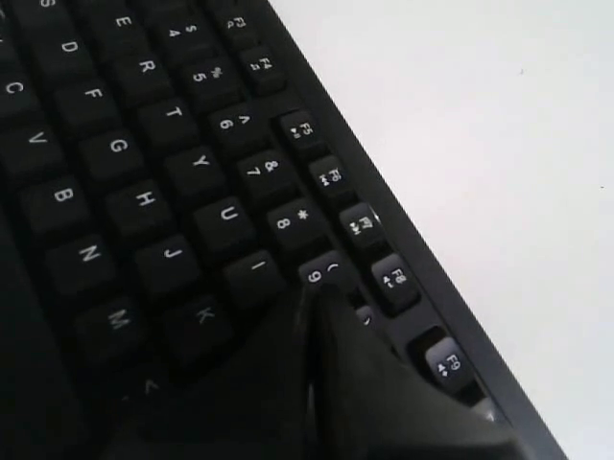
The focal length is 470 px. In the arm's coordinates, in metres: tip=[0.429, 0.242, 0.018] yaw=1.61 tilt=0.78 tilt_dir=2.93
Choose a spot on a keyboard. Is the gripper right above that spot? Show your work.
Keyboard: pixel (188, 179)
Where the gripper would land: (300, 348)
Offset right in the picture ~ -0.035 m
Offset up in the picture ~ 0.047 m
Picture right, in the arm's axes = (cos(yaw), sin(yaw)) = (cos(1.61), sin(1.61)) = (-0.039, 0.999)
Picture up, in the arm's axes = (-sin(yaw), cos(yaw)) = (-0.999, -0.039)
Move = offset right * picture right + offset up * picture up = -0.035 * (-0.039, 0.999) + 0.047 * (-0.999, -0.039) = (-0.046, -0.037) m
Target = tip + move = (0.429, 0.242) + (-0.046, -0.037) = (0.383, 0.205) m
Length of the move = sqrt((-0.046)**2 + (-0.037)**2) = 0.059 m
Lined up (within 0.02 m)? 0.059 >= 0.02, so no
